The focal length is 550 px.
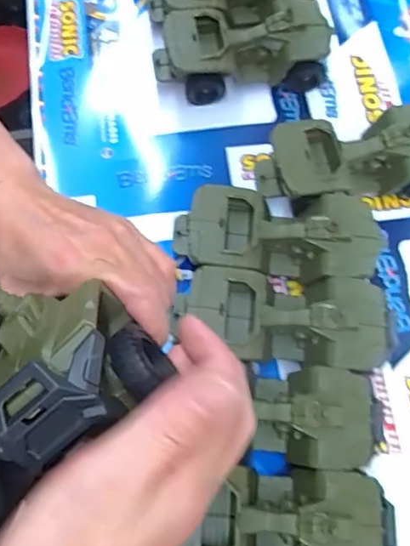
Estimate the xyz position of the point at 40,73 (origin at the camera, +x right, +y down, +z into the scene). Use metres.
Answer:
(-0.189, -0.228, 0.614)

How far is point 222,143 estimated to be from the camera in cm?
59.5

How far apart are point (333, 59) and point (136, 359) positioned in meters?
0.530

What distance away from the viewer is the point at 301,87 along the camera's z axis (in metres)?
0.611

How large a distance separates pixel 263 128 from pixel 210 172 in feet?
0.248

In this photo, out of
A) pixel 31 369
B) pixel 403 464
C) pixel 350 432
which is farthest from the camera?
pixel 403 464

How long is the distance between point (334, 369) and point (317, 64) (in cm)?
32.7

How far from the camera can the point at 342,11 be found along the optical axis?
0.666 metres

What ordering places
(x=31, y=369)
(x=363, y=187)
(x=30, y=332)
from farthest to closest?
(x=363, y=187) > (x=30, y=332) > (x=31, y=369)

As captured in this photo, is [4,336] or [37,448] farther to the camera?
[4,336]

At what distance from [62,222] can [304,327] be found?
0.841 ft

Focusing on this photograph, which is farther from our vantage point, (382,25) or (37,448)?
(382,25)

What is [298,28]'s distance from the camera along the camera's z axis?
55.4 centimetres

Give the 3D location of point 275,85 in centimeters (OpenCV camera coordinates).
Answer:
(7.8, -20.8, 59.9)

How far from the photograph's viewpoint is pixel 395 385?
1.713 ft

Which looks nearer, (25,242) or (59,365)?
(59,365)

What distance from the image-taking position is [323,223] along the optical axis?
1.581 feet

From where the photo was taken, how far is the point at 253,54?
0.581 metres

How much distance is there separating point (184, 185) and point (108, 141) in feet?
0.324

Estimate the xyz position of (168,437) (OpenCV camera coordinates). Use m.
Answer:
(-0.012, 0.055, 0.186)

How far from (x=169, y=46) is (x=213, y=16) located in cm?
6.2

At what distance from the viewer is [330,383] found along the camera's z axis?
0.453 m

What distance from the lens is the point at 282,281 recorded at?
21.73 inches
